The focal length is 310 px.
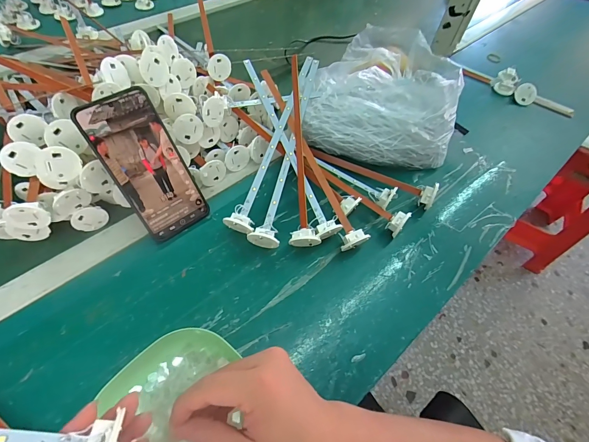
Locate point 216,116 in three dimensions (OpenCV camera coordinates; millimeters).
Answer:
(-107, -142, 424)

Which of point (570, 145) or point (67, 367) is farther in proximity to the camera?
point (570, 145)

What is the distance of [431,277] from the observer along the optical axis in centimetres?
39.4

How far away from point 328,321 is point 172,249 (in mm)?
208

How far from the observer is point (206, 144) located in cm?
44.4

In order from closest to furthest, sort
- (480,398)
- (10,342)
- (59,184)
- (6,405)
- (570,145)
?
(6,405) < (10,342) < (59,184) < (570,145) < (480,398)

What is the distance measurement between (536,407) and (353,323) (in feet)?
3.650

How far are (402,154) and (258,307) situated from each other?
0.970 feet

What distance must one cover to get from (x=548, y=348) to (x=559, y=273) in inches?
14.21

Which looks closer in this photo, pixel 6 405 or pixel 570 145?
pixel 6 405

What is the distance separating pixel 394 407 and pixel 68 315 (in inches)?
38.73

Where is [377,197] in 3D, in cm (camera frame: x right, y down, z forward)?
(11.4, -3.2, 42.6)

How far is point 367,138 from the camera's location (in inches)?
17.24

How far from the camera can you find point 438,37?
669 millimetres

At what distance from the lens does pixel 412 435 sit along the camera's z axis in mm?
262

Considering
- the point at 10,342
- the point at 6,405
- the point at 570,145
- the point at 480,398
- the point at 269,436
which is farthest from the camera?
the point at 480,398

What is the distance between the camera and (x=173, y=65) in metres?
0.433

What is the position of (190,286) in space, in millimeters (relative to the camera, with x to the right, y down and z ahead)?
(-120, 76, 359)

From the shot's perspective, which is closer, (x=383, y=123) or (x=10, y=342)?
(x=10, y=342)

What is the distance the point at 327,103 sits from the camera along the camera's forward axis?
0.445 meters

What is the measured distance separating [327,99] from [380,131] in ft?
0.291

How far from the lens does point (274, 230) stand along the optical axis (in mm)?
379

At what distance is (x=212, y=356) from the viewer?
0.318m
